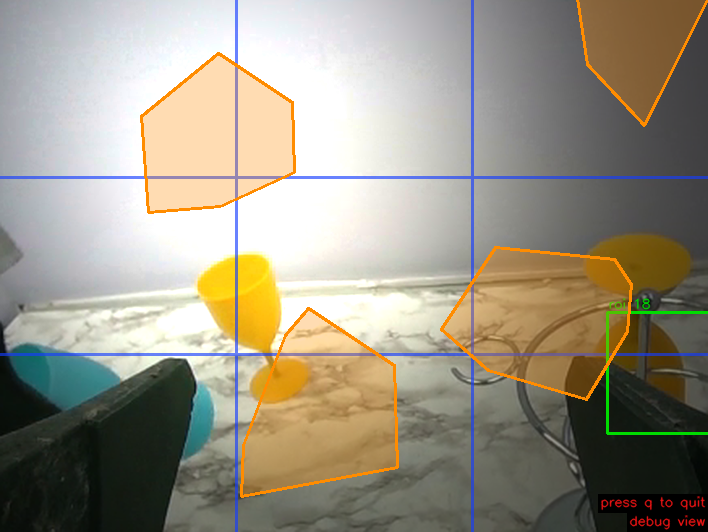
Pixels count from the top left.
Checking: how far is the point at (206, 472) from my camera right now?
~70.7 centimetres
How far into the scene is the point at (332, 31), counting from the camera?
~73.4 centimetres
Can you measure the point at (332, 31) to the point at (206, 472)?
~51.1 centimetres
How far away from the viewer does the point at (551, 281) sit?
~82.8 centimetres
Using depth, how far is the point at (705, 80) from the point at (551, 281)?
~29.9 centimetres
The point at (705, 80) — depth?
~67.1 centimetres
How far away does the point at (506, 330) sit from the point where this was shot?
~77.3 centimetres
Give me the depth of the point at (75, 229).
~100.2 centimetres
